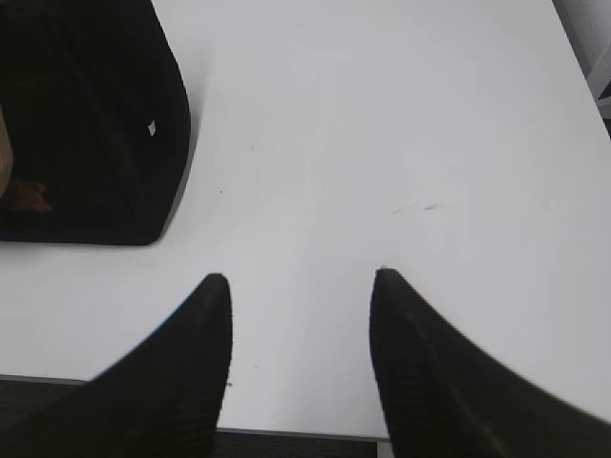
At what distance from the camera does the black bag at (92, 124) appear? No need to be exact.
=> 30 cm
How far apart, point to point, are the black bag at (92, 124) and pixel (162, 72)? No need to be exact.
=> 8 cm
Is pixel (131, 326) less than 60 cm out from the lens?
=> Yes
